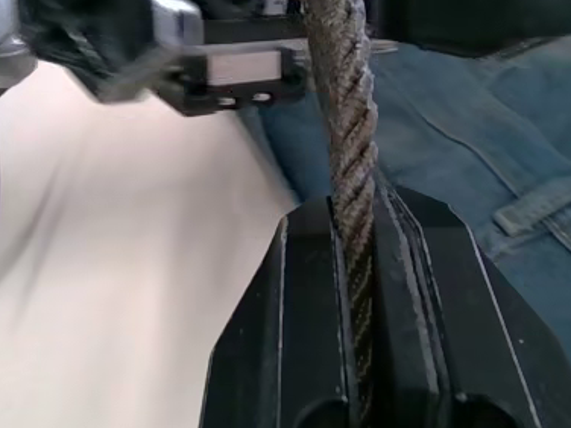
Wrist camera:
### Which one's further back, the surface at (526,191) or the surface at (415,119)? Use a full sentence.
Of the surface at (526,191) and the surface at (415,119), the one with the larger depth is the surface at (415,119).

### I'd like the distance from the camera to the surface at (196,222). Use a full sentence.
The distance between the lens and the surface at (196,222) is 335 millimetres.

### Where along the depth axis is the surface at (441,248), counting from the camera? Use a full sentence.
Relative to the camera, the surface at (441,248) sits at a depth of 72 millimetres.

### Checking: how far is the surface at (61,50) from my camera right now? Use a full sentence.
The z-distance from the camera to the surface at (61,50) is 148 millimetres.

